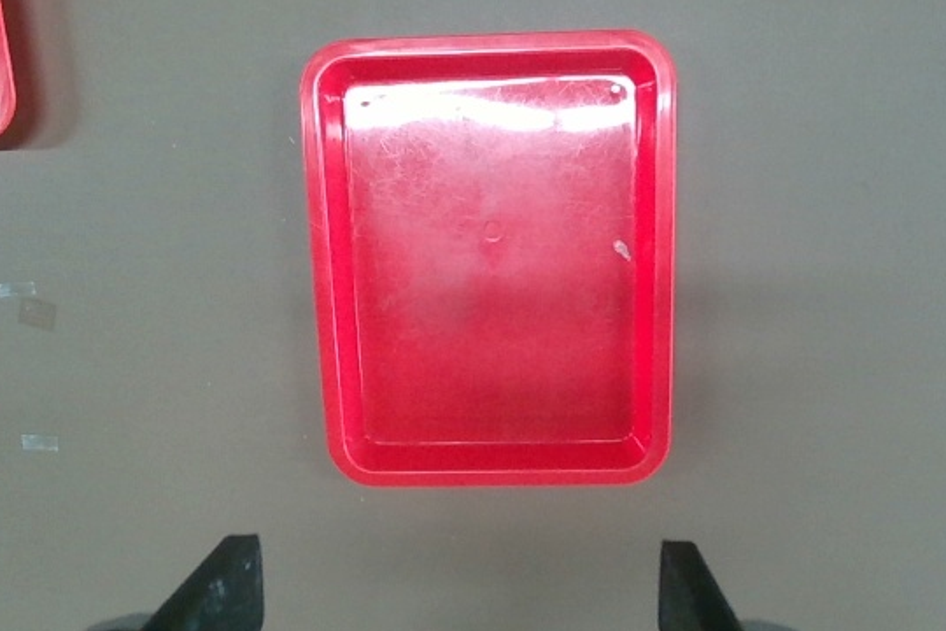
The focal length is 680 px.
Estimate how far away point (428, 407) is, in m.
0.545
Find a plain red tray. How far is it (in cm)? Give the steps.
Pixel: (491, 174)
Endpoints: (488, 35), (493, 482)
Span in the image = sqrt((493 - 488)**2 + (482 - 35)**2) = 447 px
Physical span ~ 32.9 cm
Depth = focal length * physical span / span in the image = 680 * 32.9 / 447 = 50.0 cm
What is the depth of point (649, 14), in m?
0.486
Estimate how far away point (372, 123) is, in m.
0.507
